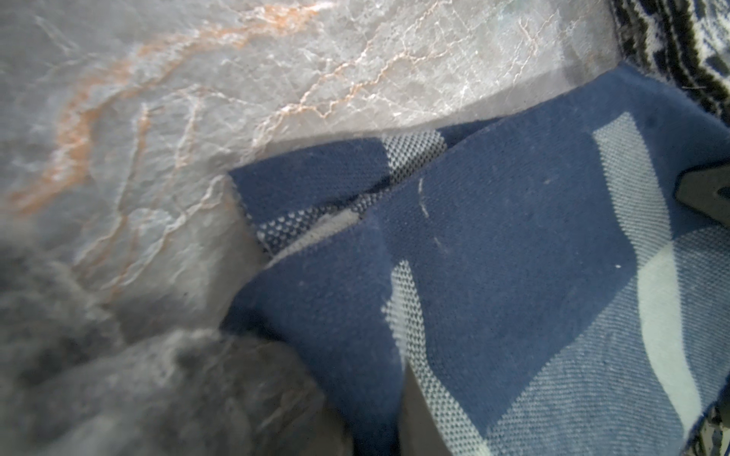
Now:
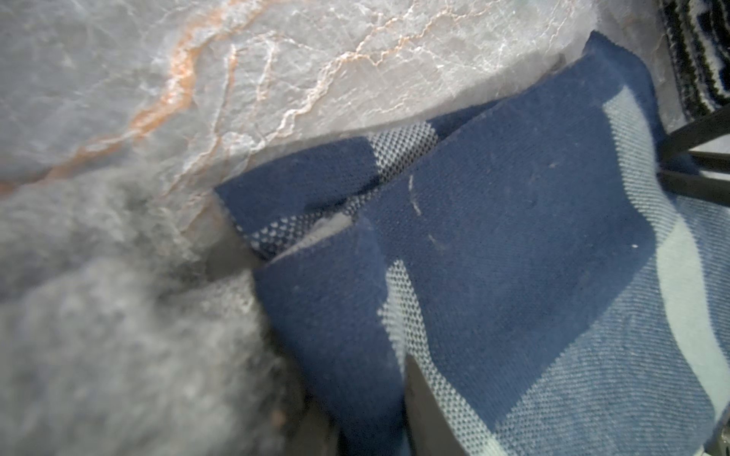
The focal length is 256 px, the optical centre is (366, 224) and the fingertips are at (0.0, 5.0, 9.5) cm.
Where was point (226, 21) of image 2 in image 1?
[134, 75]
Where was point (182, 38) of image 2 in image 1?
[73, 98]
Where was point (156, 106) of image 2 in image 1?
[36, 185]
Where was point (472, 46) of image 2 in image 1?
[432, 90]
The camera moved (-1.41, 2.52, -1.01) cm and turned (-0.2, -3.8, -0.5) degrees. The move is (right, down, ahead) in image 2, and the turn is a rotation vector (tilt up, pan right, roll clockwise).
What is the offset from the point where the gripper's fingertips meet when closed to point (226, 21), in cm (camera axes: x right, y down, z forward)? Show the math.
Same point in image 1: (134, 75)
Lens distortion: small
Corrected for the turn = (134, 75) rotated by (0.2, 3.8, 0.5) degrees = (164, 80)
Shift in x = 164 - 226 = -62 px
Pixels from centre = 164 - 366 = -202 px
Depth = (focal length * move right - pixels from centre * move ahead) / shift = (256 * (-1.41) - (-202) * (-1.01)) / (-62) = (-360.96 - 204.02) / (-62) = -564.98 / (-62) = 9.1 cm
Right of the camera: about -5.0 cm
Down from the camera: about -6.8 cm
From the fingertips = (right, down, depth) - fingertips = (-5.0, -6.8, 9.1) - (0.0, 5.0, 9.5) = (-5.0, -11.8, -0.4) cm
Between the fingers? no
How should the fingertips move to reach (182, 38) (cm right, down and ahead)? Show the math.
Same point in image 1: (73, 98)
Lens distortion: small
Corrected for the turn = (73, 98) rotated by (0.2, 3.8, 0.5) degrees = (110, 103)
Shift in x = 110 - 182 = -72 px
Pixels from centre = 110 - 366 = -256 px
Depth = (focal length * move right - pixels from centre * move ahead) / shift = (256 * (-1.41) - (-256) * (-1.01)) / (-72) = (-360.96 - 258.56) / (-72) = -619.52 / (-72) = 8.6 cm
Right of the camera: about -6.2 cm
Down from the camera: about -5.9 cm
From the fingertips = (right, down, depth) - fingertips = (-6.2, -5.9, 8.6) - (0.0, 5.0, 9.5) = (-6.2, -10.9, -0.9) cm
Between the fingers? no
